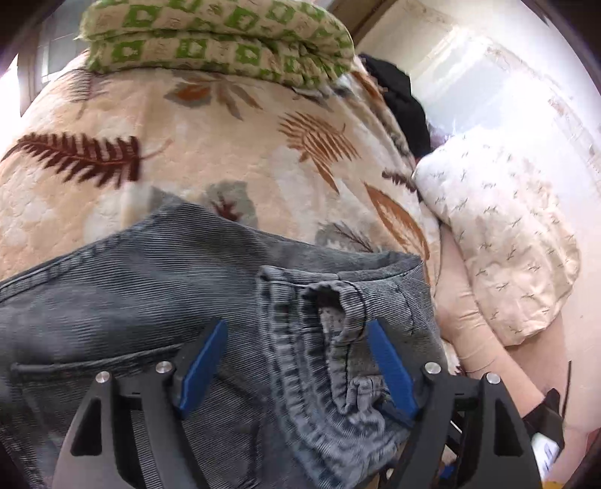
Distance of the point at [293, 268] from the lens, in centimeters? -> Roughly 17.3 centimeters.
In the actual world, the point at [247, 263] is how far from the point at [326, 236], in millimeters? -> I get 97 millimeters.
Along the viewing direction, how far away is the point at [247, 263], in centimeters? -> I'd estimate 15.0 centimeters.
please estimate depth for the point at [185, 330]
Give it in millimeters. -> 106 millimeters from the camera.
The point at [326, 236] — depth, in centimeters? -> The point at [326, 236] sits about 22.1 centimeters away.
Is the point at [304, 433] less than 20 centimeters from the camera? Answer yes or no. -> Yes.
